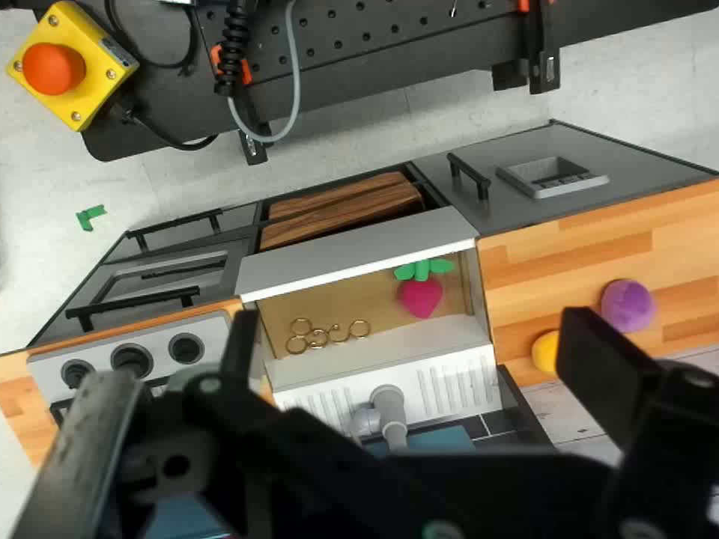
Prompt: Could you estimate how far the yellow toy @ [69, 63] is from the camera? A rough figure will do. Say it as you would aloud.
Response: five hundred seventy-one millimetres

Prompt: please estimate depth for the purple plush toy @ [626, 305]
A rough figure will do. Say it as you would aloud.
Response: seven hundred twenty-five millimetres

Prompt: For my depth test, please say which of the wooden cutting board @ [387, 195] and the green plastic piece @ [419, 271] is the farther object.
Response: the wooden cutting board

